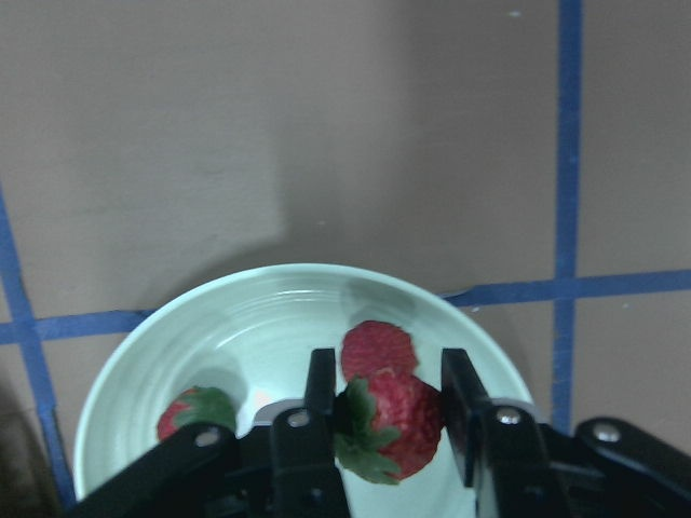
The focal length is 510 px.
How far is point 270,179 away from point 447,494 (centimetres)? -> 16.8 cm
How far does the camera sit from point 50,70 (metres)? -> 0.194 m
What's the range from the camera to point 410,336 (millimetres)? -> 211 mm
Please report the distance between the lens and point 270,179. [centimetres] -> 20.7 cm
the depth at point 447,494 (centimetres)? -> 23.9 cm
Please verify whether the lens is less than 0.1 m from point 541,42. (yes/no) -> No
